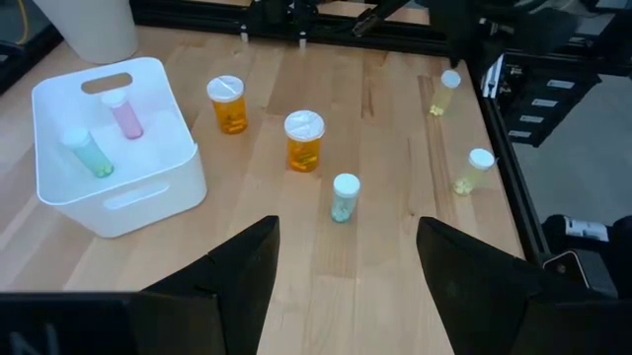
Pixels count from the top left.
With the white bin located at x=154, y=187 and the pink bottle located at x=115, y=98 compared, the object at the greater distance from the fingertips is the pink bottle.
Horizontal side of the fingertips where the pale yellow bottle located at x=450, y=78 appears: right
the on-screen vertical direction for getting the white bin located at x=154, y=187 to the pale yellow bottle located at x=450, y=78 is up
